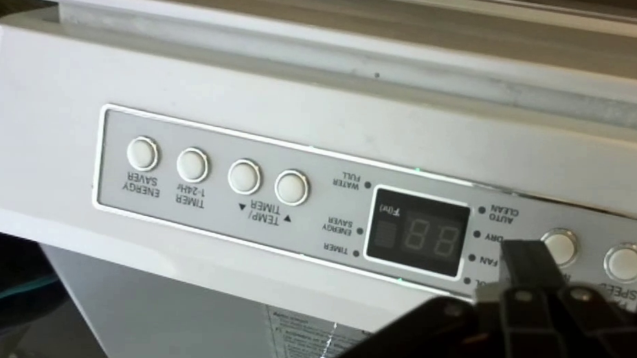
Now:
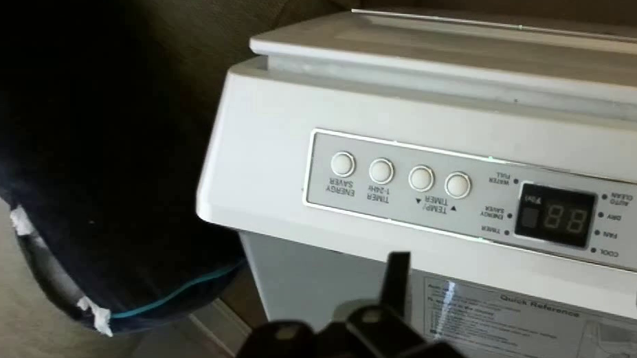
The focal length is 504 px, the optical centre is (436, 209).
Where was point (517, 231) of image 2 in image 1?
[369, 251]
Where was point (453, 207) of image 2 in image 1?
[287, 217]
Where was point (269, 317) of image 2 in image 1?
[98, 341]
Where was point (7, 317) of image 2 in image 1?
out of view
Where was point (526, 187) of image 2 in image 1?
[381, 193]
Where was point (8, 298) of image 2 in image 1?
out of view
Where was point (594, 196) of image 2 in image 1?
[468, 209]
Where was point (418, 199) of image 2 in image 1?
[241, 205]
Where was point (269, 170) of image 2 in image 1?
[50, 159]
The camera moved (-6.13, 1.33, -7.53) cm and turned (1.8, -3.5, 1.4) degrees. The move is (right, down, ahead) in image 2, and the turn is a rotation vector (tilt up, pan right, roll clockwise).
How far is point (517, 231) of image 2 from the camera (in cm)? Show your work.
Match in image 1: (369, 251)
Lens distortion: small
Without the rotation = (369, 251) rotated by (-1.8, 3.5, -1.4) degrees = (401, 268)
Shift in x = 401 - 517 = -116 px
Pixels from centre = 401 - 436 = -35 px
Depth = (focal length · move right - pixels from centre · move ahead) / shift = (504 · (-6.13) - (-35) · (-7.53)) / (-116) = (-3089.52 - 263.55) / (-116) = -3353.07 / (-116) = 28.9 cm
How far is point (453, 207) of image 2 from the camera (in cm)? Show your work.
Match in image 1: (287, 217)
Lens distortion: small
Without the rotation = (287, 217) rotated by (-1.8, 3.5, -1.4) degrees = (320, 236)
Shift in x = 320 - 453 = -133 px
Pixels from centre = 320 - 436 = -116 px
Depth = (focal length · move right - pixels from centre · move ahead) / shift = (504 · (-6.13) - (-116) · (-7.53)) / (-133) = (-3089.52 - 873.48) / (-133) = -3963 / (-133) = 29.8 cm
